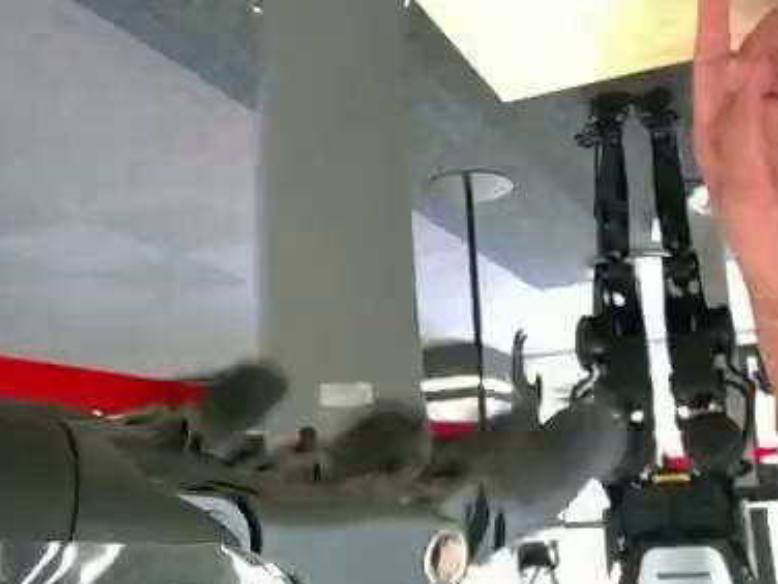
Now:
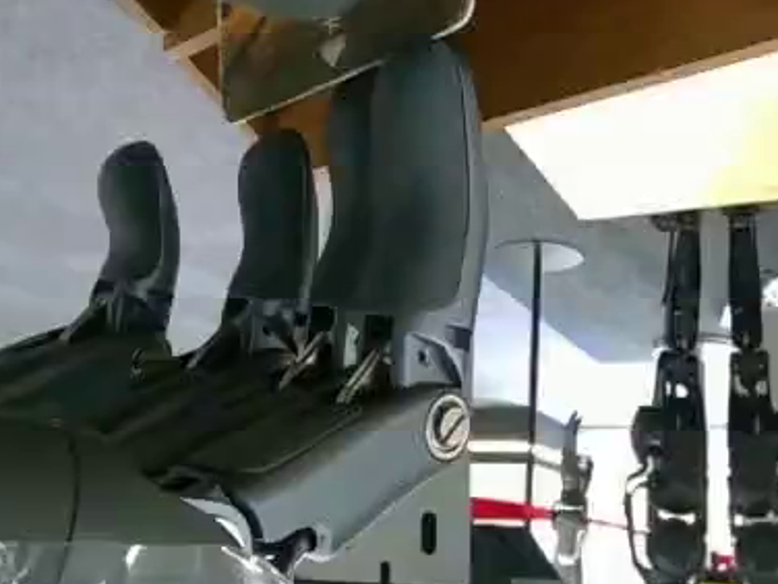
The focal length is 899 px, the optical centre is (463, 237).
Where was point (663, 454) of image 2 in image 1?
[606, 362]
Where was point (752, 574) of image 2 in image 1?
[700, 461]
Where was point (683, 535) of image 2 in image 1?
[633, 432]
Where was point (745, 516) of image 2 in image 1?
[689, 408]
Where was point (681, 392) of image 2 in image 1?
[619, 300]
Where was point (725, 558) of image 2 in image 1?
[676, 458]
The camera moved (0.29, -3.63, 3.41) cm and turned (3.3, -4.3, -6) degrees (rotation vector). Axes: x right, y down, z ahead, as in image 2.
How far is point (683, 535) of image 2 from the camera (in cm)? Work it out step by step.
Same point in image 1: (633, 432)
Lens distortion: small
Without the rotation = (633, 432) rotated by (-3.3, 4.3, 6) degrees = (682, 512)
Disparity in y = 512 - 535 = -23 px
Pixels from centre = 512 - 237 = 275 px
Depth = (focal length × move down - pixels from centre × move ahead) / disparity = (899 × (-3.63) - 275 × 3.41) / (-23) = (-3263.37 - 937.75) / (-23) = -4201.12 / (-23) = 182.7 cm
